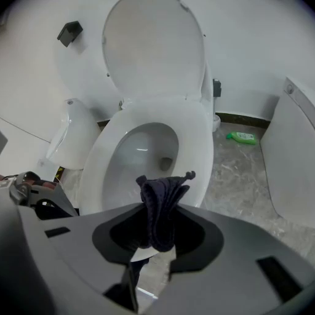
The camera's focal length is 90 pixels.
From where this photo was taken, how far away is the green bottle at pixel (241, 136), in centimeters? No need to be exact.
about 53 centimeters
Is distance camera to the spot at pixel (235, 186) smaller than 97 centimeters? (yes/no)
yes
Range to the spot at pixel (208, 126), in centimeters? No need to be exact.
about 19 centimeters
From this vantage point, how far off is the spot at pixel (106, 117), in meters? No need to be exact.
about 1.06 meters
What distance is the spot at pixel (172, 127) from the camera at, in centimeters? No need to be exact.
about 25 centimeters
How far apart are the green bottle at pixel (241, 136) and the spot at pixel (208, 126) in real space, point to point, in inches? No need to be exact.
about 24 inches
